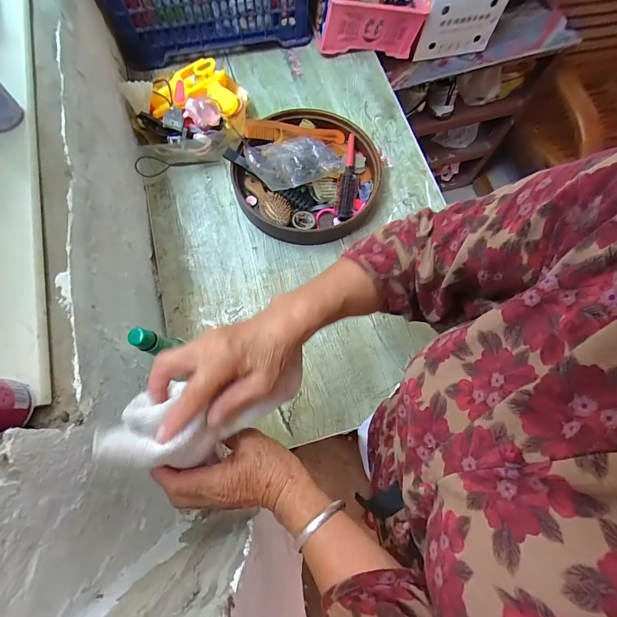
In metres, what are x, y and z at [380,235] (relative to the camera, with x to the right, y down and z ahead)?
(0.082, -0.083, 0.371)

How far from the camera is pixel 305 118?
682 mm

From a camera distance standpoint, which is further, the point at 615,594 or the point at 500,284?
the point at 500,284

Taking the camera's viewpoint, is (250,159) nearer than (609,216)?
No

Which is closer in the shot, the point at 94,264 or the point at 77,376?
the point at 77,376

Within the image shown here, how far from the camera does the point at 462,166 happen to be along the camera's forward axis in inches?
52.87

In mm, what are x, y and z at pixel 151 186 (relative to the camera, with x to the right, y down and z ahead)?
(-324, -251, 674)

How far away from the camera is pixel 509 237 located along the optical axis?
26.2cm

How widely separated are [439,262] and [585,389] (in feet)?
0.595

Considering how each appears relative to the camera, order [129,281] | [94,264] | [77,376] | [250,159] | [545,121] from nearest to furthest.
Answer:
1. [77,376]
2. [94,264]
3. [129,281]
4. [250,159]
5. [545,121]

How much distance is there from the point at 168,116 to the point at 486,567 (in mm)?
806

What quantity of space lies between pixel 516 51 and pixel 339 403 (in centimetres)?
99.5

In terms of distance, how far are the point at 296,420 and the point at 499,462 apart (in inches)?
15.26

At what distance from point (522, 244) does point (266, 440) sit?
0.293 meters

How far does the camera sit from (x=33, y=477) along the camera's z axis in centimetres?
24.2

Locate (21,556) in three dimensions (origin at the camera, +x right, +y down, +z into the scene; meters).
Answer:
(-0.189, 0.163, 0.215)

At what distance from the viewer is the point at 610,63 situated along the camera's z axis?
3.464ft

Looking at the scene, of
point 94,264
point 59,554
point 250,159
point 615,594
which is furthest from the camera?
point 250,159

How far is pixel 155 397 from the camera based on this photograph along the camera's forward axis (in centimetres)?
28.8

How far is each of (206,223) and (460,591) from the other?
644 millimetres

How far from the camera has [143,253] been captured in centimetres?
59.2

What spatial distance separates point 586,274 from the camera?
207 mm

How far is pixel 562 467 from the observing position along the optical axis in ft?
0.576
